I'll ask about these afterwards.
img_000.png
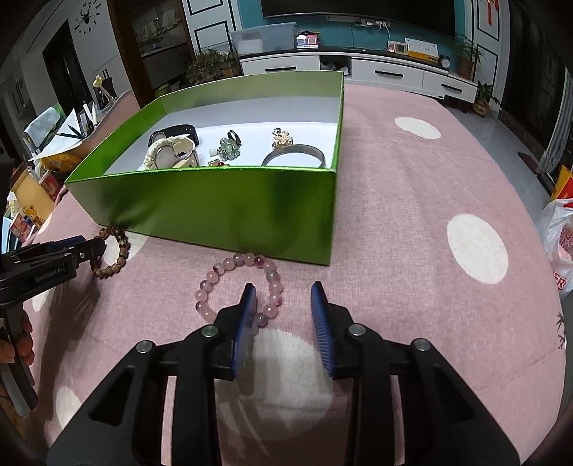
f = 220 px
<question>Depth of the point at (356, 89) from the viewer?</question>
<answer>The point at (356, 89) sits 13.7 inches from the camera.</answer>
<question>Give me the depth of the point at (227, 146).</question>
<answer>The depth of the point at (227, 146) is 8.8 inches.</answer>
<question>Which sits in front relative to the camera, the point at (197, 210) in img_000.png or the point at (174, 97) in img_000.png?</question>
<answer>Of the point at (197, 210) in img_000.png and the point at (174, 97) in img_000.png, the lower depth value goes to the point at (197, 210) in img_000.png.</answer>
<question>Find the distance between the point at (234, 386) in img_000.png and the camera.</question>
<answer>The distance from the camera to the point at (234, 386) in img_000.png is 3.9 inches.</answer>
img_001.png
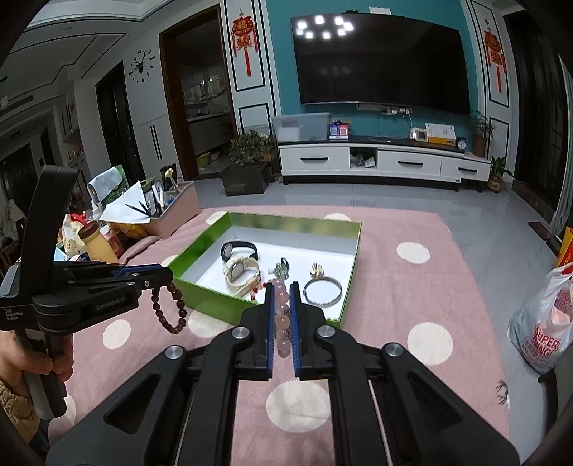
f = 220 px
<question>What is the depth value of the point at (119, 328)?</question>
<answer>The distance between the camera and the point at (119, 328) comes out to 11.4 inches.</answer>
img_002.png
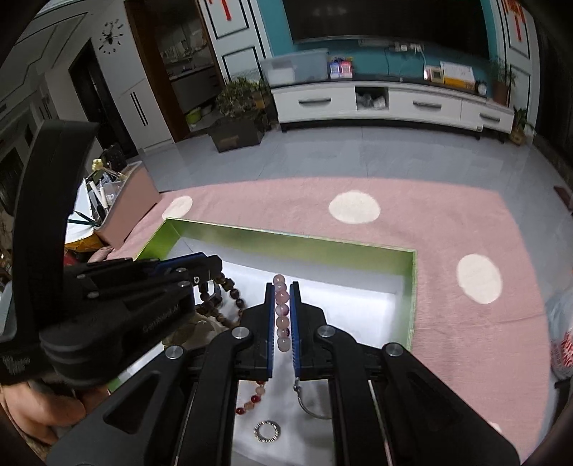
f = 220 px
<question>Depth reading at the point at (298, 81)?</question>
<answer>The photo places the point at (298, 81) at a depth of 51.5 inches.</answer>
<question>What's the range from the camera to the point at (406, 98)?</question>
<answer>The photo places the point at (406, 98) at a depth of 45.1 inches.</answer>
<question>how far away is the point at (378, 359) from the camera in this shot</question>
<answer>From the viewpoint of this photo, the point at (378, 359) is 2.4 inches away.</answer>
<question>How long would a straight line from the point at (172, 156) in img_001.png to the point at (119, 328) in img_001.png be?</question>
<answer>Going straight from the point at (172, 156) in img_001.png to the point at (119, 328) in img_001.png covers 109.3 inches.</answer>
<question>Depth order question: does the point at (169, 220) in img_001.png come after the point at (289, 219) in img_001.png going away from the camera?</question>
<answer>Yes</answer>
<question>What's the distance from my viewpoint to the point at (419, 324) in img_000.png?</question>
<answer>The z-distance from the camera to the point at (419, 324) in img_000.png is 4.2 inches.</answer>
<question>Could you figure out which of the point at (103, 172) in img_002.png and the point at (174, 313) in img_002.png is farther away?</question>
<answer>Of the pair the point at (103, 172) in img_002.png and the point at (174, 313) in img_002.png, the one farther out is the point at (103, 172) in img_002.png.</answer>
